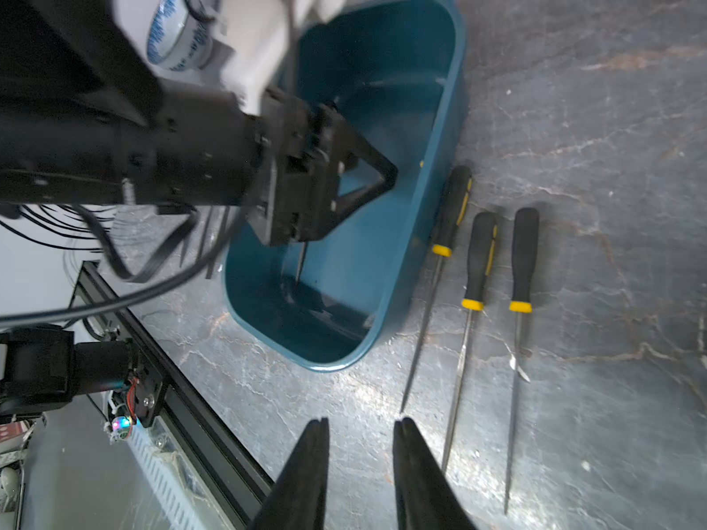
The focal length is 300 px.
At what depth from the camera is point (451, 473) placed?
0.652ft

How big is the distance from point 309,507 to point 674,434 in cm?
19.3

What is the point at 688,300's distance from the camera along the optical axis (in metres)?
0.151

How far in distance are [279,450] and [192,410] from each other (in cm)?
14.7

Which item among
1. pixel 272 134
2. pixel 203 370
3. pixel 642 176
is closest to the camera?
pixel 272 134

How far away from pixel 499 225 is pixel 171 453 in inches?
16.69

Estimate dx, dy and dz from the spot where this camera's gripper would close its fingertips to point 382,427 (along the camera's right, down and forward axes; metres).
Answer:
(0.020, 0.067, 0.134)

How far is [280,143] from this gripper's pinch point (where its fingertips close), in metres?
0.113

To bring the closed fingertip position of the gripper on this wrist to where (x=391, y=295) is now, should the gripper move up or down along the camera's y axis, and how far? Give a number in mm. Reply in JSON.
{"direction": "up", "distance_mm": 34}

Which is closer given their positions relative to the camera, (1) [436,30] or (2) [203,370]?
(1) [436,30]

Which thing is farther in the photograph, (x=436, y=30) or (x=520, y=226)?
(x=436, y=30)

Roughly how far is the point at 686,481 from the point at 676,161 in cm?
15.5

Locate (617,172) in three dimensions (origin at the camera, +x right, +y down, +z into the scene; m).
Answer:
(0.160, -0.052, 0.175)

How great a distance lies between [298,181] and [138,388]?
42.0 cm

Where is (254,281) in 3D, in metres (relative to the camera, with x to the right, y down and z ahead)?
(-0.091, 0.014, 0.275)

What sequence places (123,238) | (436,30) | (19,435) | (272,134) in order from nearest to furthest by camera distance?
(272,134)
(436,30)
(123,238)
(19,435)

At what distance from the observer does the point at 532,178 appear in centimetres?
20.0

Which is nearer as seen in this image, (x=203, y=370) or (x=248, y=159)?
(x=248, y=159)

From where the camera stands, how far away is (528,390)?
183mm

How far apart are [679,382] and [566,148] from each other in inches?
5.41

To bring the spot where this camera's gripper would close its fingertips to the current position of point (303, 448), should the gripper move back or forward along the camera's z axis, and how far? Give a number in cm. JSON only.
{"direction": "back", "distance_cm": 1.7}

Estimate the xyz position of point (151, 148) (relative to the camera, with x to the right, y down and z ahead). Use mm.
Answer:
(-85, -46, 127)

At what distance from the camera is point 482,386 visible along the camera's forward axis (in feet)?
0.645

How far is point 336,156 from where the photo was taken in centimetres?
15.7

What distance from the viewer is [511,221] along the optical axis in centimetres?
20.3

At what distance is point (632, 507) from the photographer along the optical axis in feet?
0.495

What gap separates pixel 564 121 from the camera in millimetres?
194
